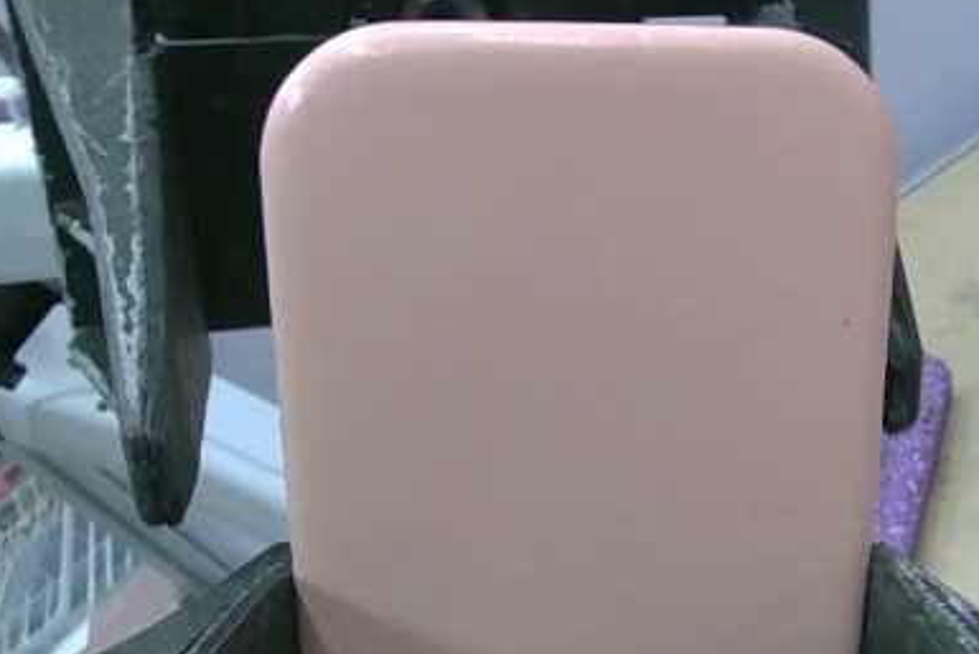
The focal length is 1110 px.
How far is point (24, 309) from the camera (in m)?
0.468
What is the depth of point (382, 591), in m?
0.131
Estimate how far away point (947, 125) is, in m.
0.787
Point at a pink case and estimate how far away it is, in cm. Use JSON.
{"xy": [586, 202], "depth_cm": 11.8}
